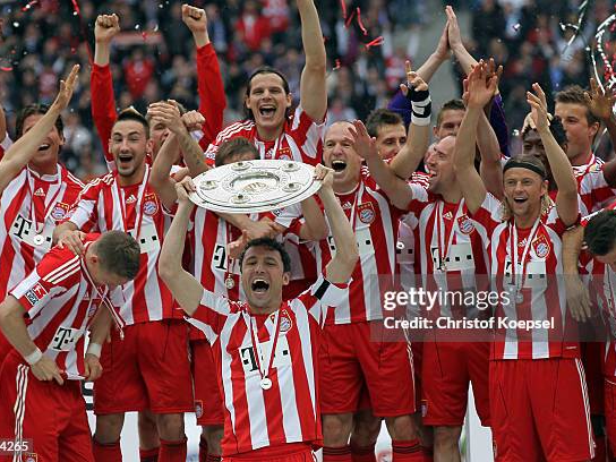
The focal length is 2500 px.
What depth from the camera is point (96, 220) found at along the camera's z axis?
45.2 ft

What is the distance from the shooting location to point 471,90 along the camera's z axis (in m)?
12.6

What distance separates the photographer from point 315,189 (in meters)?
11.2

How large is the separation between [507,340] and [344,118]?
9436 millimetres

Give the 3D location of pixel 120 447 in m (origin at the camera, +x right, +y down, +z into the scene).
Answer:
(-1.06, 1.23, 14.22)

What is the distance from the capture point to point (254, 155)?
1287cm

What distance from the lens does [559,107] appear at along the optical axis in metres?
14.0

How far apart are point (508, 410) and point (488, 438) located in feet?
6.77

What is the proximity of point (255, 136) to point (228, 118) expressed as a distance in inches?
391

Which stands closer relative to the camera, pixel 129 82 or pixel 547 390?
pixel 547 390

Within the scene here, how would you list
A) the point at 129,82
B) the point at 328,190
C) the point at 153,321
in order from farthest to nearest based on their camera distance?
the point at 129,82
the point at 153,321
the point at 328,190

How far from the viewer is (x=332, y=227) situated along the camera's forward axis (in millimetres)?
11617

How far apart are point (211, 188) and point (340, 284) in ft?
2.77

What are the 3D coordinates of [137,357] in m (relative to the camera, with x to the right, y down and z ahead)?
(-0.92, 0.69, 13.59)

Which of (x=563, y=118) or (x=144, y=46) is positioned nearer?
(x=563, y=118)

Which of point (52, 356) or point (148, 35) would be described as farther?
point (148, 35)

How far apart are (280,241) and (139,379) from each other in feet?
3.85

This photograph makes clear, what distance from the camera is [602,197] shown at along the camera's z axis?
531 inches

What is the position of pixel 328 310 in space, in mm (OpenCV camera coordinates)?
(112, 428, 13437)

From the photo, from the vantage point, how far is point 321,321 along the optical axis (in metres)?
13.2

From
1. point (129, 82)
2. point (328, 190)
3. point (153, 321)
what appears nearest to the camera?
point (328, 190)

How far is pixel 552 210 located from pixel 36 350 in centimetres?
272

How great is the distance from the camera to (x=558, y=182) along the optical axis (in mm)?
12477
